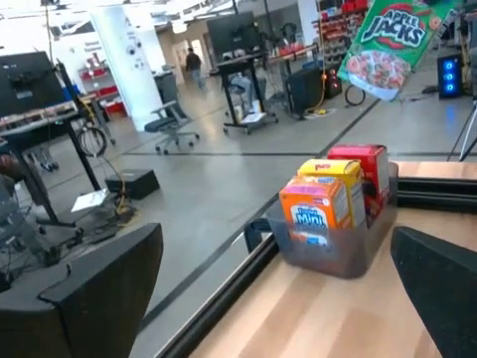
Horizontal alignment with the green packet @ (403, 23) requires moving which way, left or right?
My answer: right.
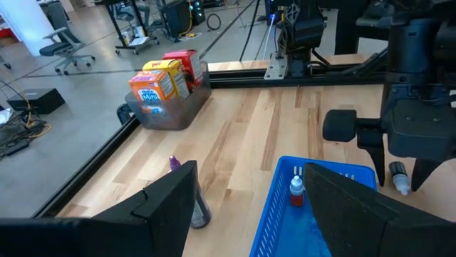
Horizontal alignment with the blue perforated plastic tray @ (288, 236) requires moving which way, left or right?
My answer: right.
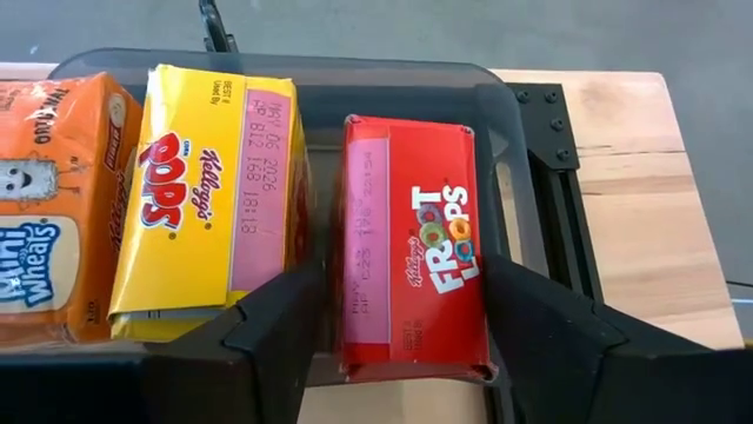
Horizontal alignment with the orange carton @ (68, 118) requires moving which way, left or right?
My answer: left.
